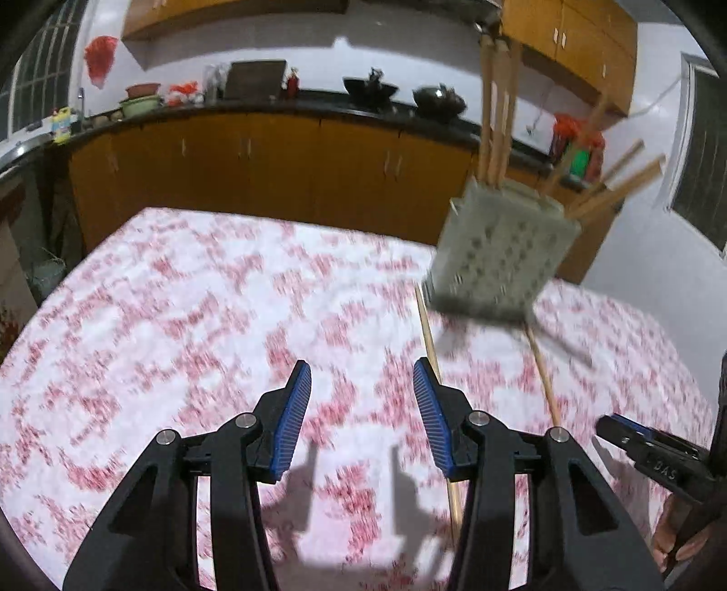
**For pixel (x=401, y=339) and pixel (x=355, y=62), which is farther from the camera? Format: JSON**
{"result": "pixel (x=355, y=62)"}

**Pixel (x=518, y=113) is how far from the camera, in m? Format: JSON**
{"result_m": 1.44}

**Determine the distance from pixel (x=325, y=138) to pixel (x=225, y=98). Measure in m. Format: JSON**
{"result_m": 0.98}

